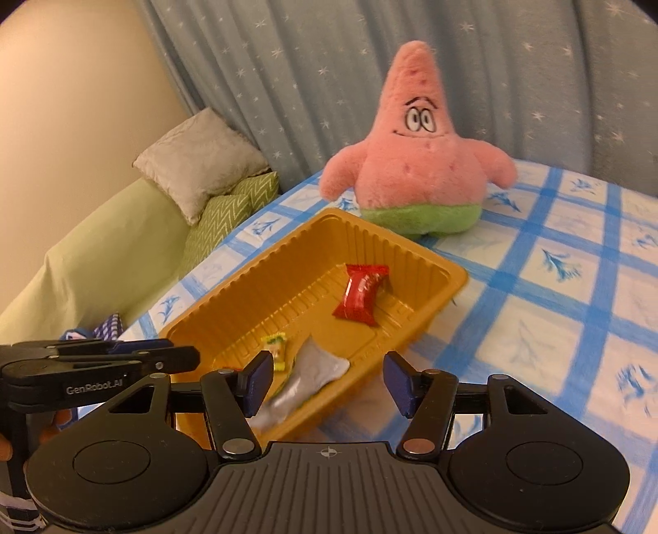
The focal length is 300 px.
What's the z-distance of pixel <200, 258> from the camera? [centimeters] Approx. 100.6 cm.
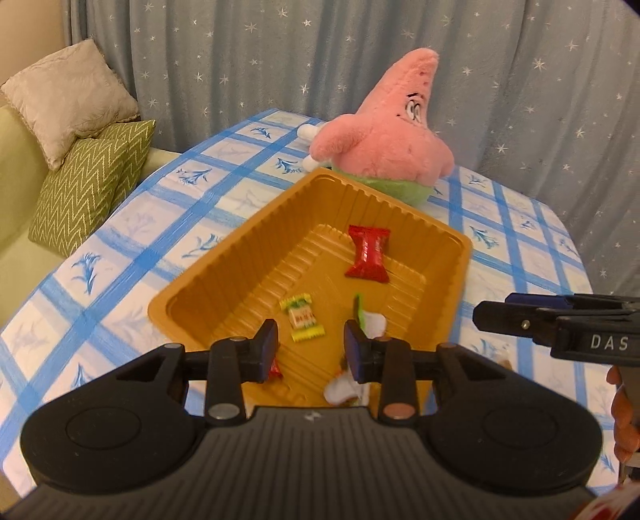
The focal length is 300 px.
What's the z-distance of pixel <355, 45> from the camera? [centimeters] Approx. 56.2 cm.
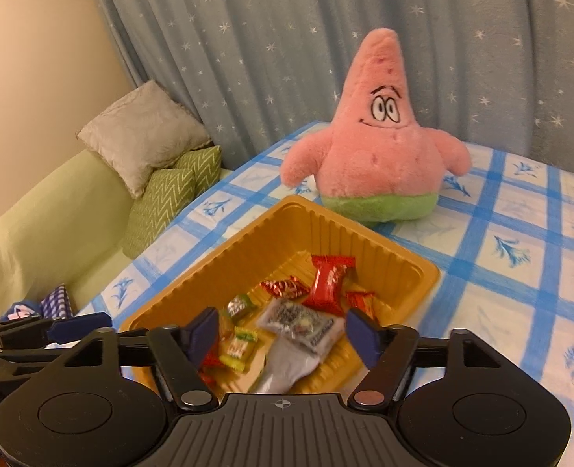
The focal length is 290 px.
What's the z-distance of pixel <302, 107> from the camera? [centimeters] Approx. 78.5 cm.
